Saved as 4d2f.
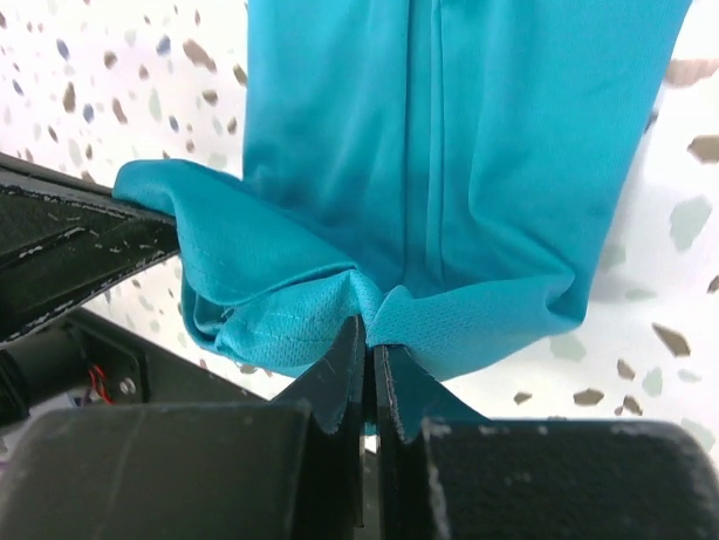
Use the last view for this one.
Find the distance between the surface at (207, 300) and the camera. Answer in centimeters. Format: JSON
{"result_cm": 15.6}
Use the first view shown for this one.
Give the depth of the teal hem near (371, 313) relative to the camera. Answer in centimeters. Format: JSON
{"result_cm": 12.9}
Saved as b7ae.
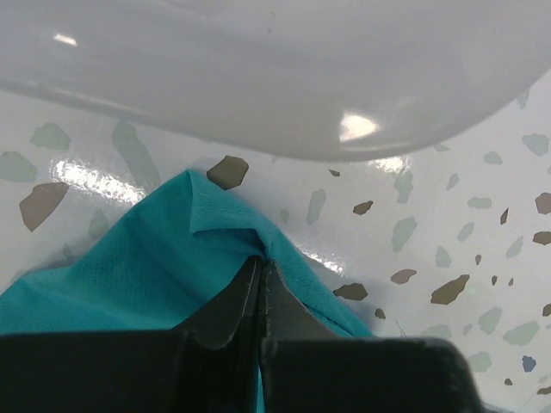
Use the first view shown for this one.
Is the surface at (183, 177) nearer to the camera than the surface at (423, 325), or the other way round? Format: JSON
{"result": "surface at (423, 325)"}
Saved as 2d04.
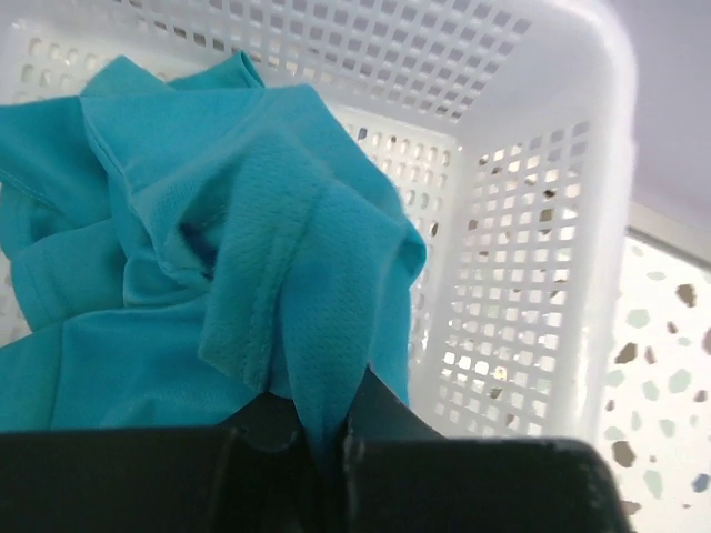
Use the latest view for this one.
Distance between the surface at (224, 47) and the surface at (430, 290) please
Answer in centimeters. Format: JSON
{"result_cm": 18.8}
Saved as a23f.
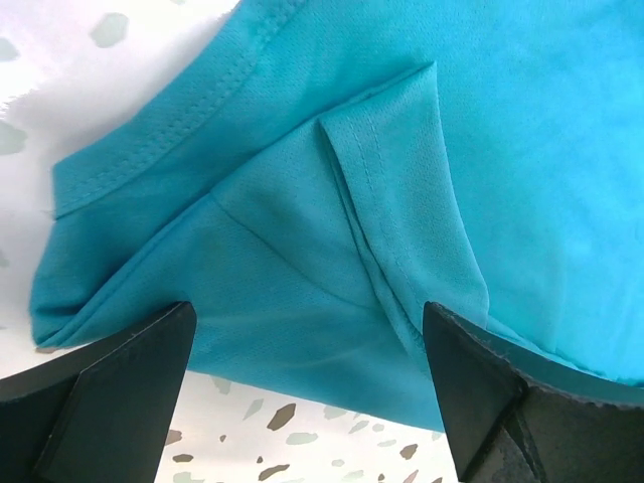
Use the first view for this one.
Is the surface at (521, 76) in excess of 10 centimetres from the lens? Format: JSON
{"result": true}
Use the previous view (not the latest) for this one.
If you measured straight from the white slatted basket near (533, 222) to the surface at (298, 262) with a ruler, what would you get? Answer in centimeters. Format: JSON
{"result_cm": 15.8}
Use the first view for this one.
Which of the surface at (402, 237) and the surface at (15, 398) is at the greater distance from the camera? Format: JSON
{"result": "surface at (15, 398)"}
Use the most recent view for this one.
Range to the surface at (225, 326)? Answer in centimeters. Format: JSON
{"result_cm": 16.1}
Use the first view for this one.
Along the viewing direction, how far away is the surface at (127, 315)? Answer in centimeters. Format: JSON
{"result_cm": 41.8}
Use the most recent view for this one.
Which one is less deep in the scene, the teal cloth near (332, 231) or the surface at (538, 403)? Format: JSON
{"result": "surface at (538, 403)"}
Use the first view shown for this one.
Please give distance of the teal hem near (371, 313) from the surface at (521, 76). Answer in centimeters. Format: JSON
{"result_cm": 12.7}
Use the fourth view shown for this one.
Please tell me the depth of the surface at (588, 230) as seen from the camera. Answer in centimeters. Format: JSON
{"result_cm": 24.5}
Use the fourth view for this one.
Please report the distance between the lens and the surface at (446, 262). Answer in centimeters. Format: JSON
{"result_cm": 18.1}
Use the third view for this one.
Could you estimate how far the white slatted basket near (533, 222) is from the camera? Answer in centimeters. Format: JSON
{"result_cm": 21.6}
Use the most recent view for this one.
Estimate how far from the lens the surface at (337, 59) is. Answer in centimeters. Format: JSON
{"result_cm": 13.4}
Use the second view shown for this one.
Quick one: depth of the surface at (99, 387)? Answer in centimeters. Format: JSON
{"result_cm": 3.0}
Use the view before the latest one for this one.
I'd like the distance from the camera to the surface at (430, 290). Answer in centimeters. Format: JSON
{"result_cm": 27.5}
